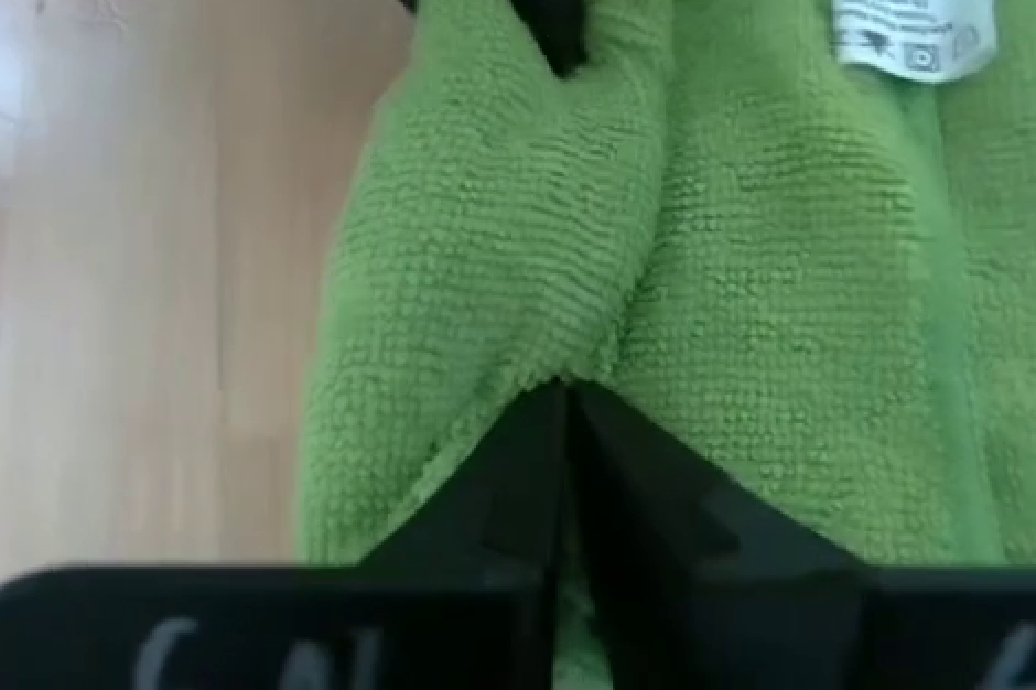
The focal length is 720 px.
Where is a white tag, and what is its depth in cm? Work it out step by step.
Location: (915, 25)
Opposite edges: (836, 28), (992, 15)
Span in the image = sqrt((992 - 836)^2 + (28 - 15)^2) = 157 px
Actual span: about 2.7 cm
Distance = focal length * actual span / span in the image = 720 * 2.7 / 157 = 12.4 cm
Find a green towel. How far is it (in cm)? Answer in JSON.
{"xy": [772, 236], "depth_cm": 11.5}
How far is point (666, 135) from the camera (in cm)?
12.1
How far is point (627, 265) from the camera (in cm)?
11.1
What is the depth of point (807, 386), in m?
0.108
